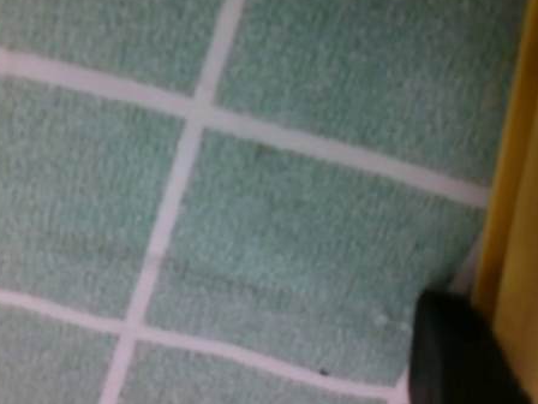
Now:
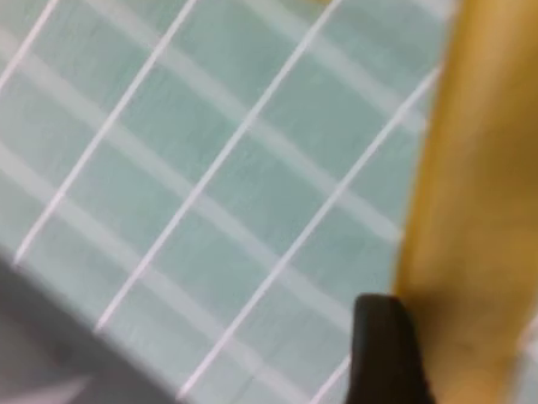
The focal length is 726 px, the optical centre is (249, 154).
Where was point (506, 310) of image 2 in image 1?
moved
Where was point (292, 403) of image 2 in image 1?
out of view
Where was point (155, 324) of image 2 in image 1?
out of view
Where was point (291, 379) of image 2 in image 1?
out of view
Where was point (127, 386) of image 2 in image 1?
out of view
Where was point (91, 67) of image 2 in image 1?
out of view
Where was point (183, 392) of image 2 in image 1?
out of view
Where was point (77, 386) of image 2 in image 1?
out of view
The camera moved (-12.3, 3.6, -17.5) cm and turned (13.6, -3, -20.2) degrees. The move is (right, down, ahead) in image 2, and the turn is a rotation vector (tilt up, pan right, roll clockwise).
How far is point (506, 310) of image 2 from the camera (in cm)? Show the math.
Match in image 1: it moved, so can't triangulate
Depth ≈ 12.3 cm
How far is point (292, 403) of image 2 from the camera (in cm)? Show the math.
Match in image 1: out of view, so can't triangulate
Depth ≈ 31.1 cm
